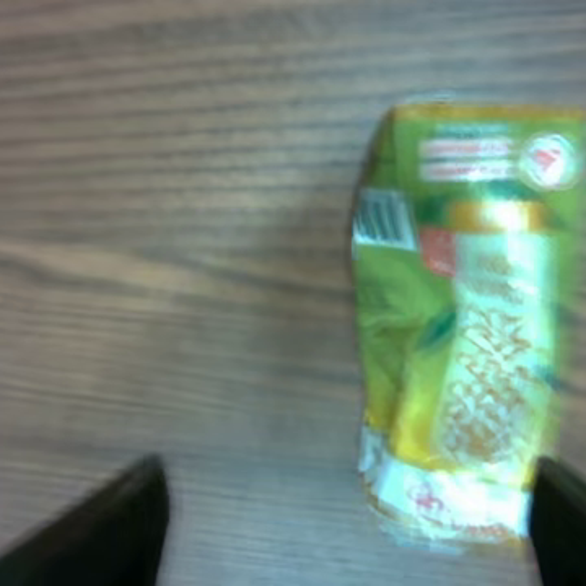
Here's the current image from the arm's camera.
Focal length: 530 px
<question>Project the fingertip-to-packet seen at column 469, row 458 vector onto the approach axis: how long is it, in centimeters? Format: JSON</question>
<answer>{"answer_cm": 3}</answer>
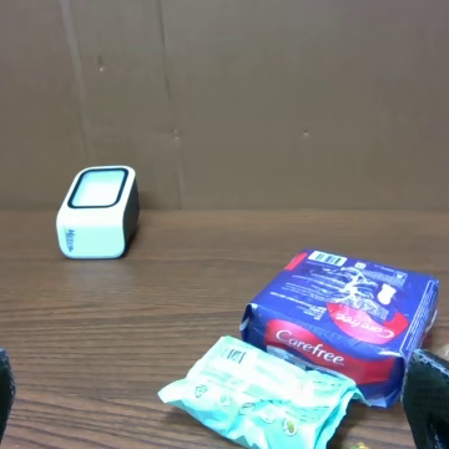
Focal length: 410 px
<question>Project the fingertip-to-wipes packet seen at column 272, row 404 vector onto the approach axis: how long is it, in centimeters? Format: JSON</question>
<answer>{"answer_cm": 12}</answer>
